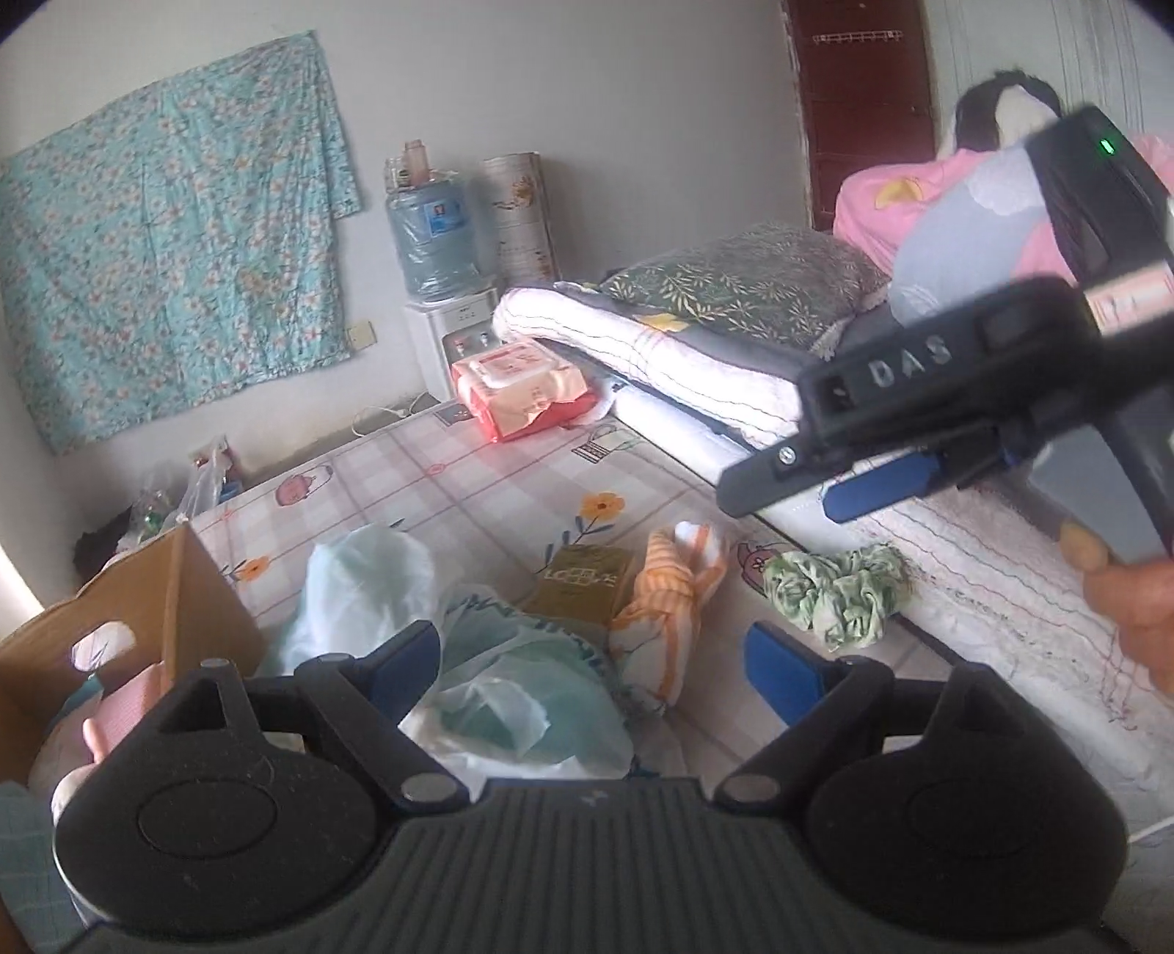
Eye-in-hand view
From where the camera sits, is the pale green plastic bag at [513, 697] farther or closer than the gold box at [583, 583]? Answer in JSON.
Answer:
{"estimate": "closer"}
Keeping the gold box at [583, 583] where it is, which way must the crumpled green-and-white cloth at [833, 587] be moved to reach it, right or left? Answer in JSON.
Answer:
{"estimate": "left"}
Imagine the robot picked up the cardboard box at [147, 624] and placed it at the pale green plastic bag at [513, 697]. Would it have moved the object closer to the camera or farther from the camera? Answer in JSON.
Answer:
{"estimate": "closer"}
Is a gripper opening of 0.12 m too small to fit around the gold box at [583, 583]? Answer in JSON.
Answer:
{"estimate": false}
Would a person carrying the cardboard box at [147, 624] over to the pale green plastic bag at [513, 697] have to move it toward the right or the left side of the photo? Answer in JSON.
Answer:
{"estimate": "right"}
